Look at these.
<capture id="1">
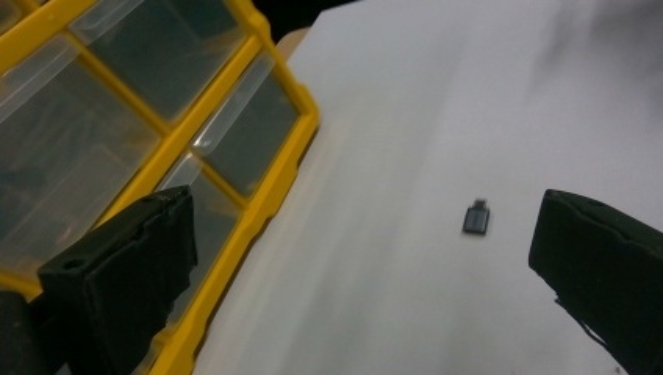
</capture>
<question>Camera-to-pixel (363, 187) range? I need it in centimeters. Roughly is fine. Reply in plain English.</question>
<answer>Relative to the camera, pixel (363, 187) sits at a depth of 30 cm.</answer>
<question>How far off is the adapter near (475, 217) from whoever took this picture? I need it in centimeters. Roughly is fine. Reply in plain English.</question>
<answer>The camera is separated from the adapter near (475, 217) by 23 cm.</answer>
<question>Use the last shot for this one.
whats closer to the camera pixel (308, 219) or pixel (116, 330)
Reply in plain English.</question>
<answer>Measured from the camera, the closer of pixel (308, 219) and pixel (116, 330) is pixel (116, 330).</answer>
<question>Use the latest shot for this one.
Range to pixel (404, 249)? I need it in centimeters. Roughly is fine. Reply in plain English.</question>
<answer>Along the camera's viewing axis, pixel (404, 249) is 25 cm out.</answer>
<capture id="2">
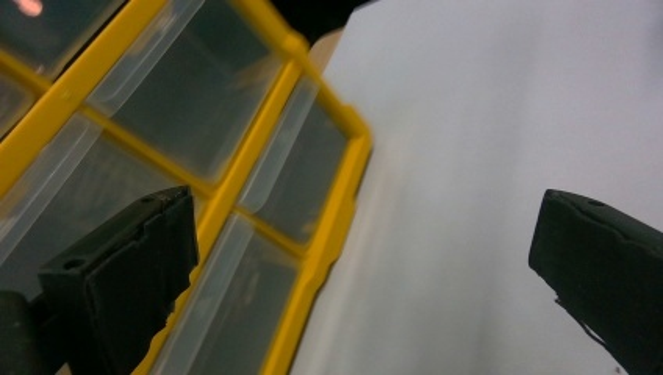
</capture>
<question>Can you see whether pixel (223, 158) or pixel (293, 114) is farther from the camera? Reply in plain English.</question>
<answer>Depth comparison of pixel (223, 158) and pixel (293, 114): the farther is pixel (293, 114).</answer>
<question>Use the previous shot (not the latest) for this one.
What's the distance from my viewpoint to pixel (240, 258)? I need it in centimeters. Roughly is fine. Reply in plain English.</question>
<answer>Pixel (240, 258) sits 31 cm from the camera.</answer>
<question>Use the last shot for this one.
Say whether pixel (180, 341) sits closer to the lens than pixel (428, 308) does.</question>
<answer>Yes</answer>
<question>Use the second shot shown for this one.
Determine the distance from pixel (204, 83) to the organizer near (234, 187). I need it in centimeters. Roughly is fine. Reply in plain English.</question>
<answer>The straight-line distance between pixel (204, 83) and the organizer near (234, 187) is 7 cm.</answer>
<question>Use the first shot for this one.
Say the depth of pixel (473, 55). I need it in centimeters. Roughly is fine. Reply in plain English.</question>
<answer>The camera is separated from pixel (473, 55) by 34 cm.</answer>
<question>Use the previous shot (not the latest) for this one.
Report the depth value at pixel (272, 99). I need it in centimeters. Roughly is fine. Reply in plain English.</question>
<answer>Along the camera's viewing axis, pixel (272, 99) is 32 cm out.</answer>
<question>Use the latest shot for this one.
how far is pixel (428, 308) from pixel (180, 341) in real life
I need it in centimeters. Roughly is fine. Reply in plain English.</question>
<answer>Between pixel (180, 341) and pixel (428, 308), the distance is 15 cm.</answer>
